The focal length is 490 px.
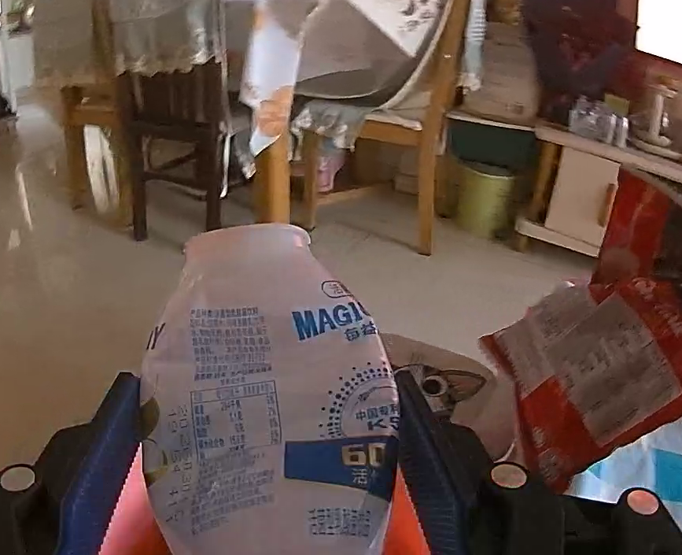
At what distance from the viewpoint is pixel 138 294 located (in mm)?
1275

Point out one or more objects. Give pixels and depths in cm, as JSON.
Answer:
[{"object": "white milk pouch", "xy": [267, 432], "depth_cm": 9.7}]

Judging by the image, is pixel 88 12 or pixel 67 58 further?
pixel 67 58

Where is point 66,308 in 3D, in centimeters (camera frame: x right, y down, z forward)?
(-75.6, 9.2, 118.9)

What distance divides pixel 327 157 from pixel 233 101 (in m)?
0.510

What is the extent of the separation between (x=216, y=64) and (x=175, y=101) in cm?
20.7

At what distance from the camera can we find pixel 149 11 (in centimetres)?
101.7

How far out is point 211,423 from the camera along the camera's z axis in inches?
3.84

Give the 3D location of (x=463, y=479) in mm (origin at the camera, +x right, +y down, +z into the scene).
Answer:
(23, 36, 81)

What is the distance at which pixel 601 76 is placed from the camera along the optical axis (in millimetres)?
1320

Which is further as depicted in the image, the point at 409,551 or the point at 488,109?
the point at 488,109

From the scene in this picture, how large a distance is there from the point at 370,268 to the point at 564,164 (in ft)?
2.338

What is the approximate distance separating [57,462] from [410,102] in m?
1.421

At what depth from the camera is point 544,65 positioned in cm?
137.6

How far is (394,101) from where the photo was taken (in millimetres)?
1351

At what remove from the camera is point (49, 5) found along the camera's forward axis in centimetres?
122.4

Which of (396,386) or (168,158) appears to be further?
(168,158)

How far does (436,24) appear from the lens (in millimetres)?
1186
